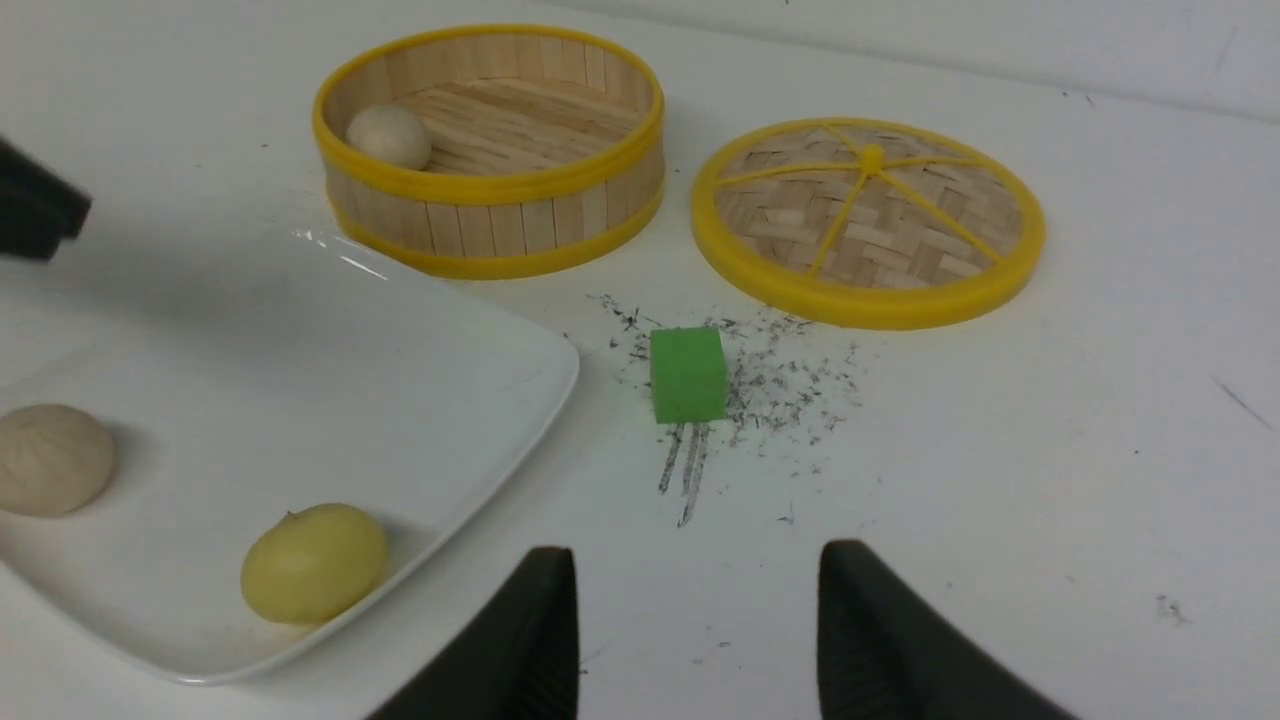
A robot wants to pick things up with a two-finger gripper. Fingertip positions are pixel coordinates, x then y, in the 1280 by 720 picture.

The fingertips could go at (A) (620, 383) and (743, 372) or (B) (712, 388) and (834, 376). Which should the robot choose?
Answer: A

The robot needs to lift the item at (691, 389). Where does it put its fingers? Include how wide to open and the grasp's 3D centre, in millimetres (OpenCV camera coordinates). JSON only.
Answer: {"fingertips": [[630, 390], [740, 388]], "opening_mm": 57, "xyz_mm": [13, 7, 461]}

